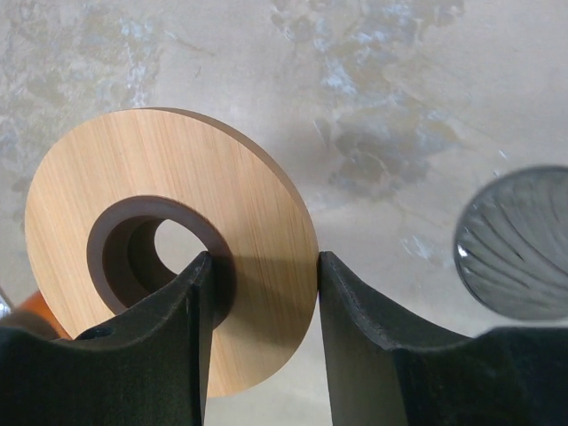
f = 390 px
If I drew a straight line from the surface at column 423, row 43 to the surface at column 189, row 305, how long would it be?
=> 24.2 centimetres.
Which has the larger depth value, the surface at column 423, row 43 or the surface at column 219, row 374?
=> The surface at column 423, row 43.
What's the range from the camera to the surface at column 344, row 314?
=> 9.8 centimetres.
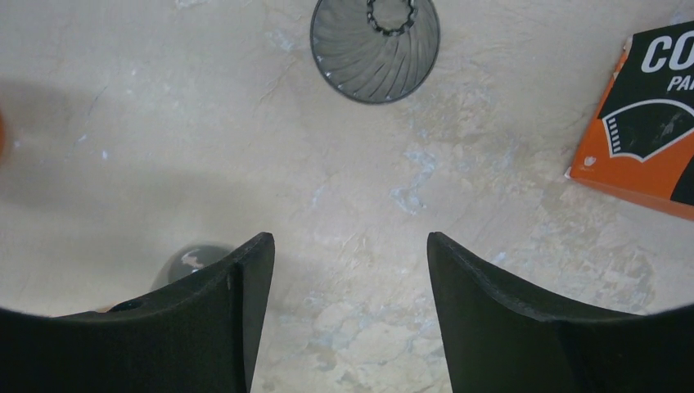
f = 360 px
If I drew a straight line from the surface at column 549, row 40 to the surface at column 221, row 35, how long would it be?
=> 28.1 centimetres.
What's the range from the camera to the surface at column 524, row 218?
=> 34.3 centimetres.
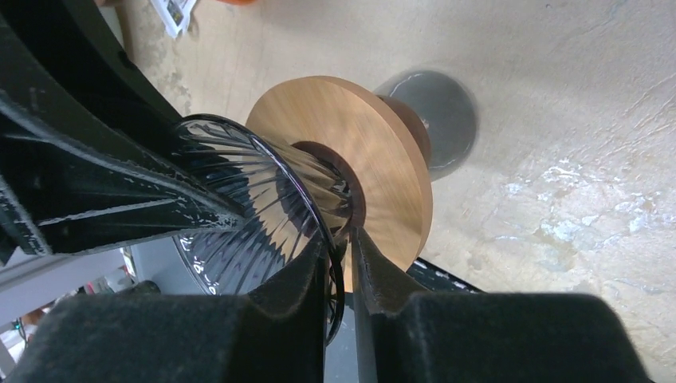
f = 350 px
If I drew a straight line from the surface at column 287, row 70 to the surface at column 623, row 307, how long would it be?
=> 35.0 centimetres.
What's the range from the camera to the surface at column 284, row 135?
=> 17.7 centimetres.
